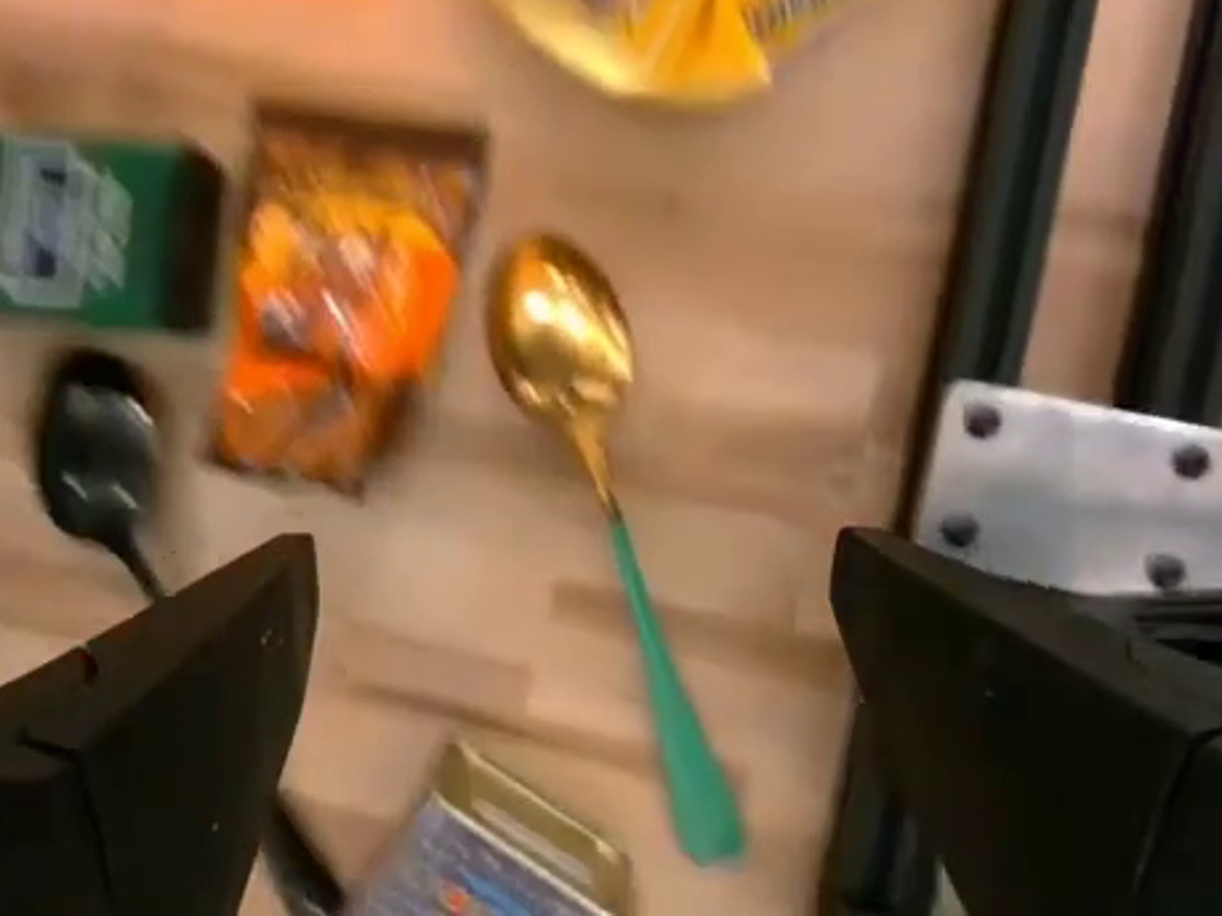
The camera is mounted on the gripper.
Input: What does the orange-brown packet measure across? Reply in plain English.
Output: Looks like 6.5 centimeters.
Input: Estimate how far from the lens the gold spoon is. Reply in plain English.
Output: That's 25.8 centimeters.
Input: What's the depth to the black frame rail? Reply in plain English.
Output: 24.2 centimeters, roughly.
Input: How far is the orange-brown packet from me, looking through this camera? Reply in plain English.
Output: It's about 26.1 centimeters away.
